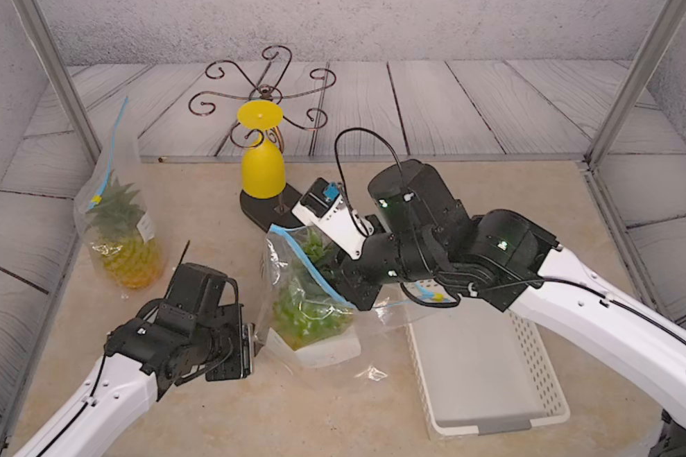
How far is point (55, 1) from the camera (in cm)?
96.9
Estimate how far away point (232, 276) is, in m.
0.679
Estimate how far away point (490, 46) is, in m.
1.058
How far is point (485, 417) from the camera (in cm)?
83.3
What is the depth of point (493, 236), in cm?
47.6
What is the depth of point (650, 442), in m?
0.524
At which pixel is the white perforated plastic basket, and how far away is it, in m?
(476, 372), 0.878 m
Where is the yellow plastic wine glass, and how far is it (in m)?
(263, 164), 0.897 m
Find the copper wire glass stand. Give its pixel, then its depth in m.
(268, 205), 1.118 m
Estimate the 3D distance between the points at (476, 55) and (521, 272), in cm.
73.2
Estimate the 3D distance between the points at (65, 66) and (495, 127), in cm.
94.6
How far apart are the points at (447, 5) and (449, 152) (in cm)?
38.7
